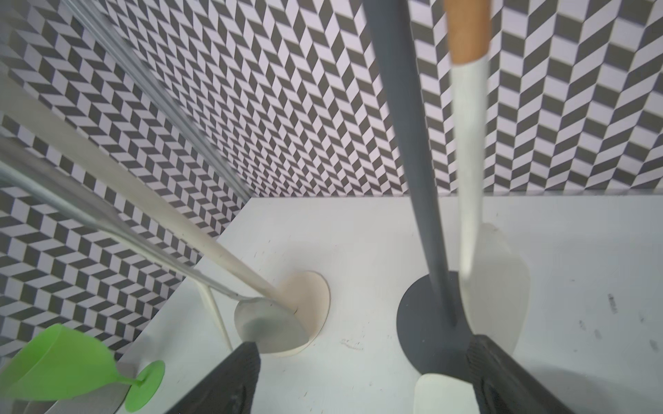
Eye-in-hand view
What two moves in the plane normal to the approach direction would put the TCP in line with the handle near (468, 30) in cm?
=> right: 3.8 centimeters, up: 10.5 centimeters
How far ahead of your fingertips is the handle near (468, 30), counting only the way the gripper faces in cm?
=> 3.7 centimeters
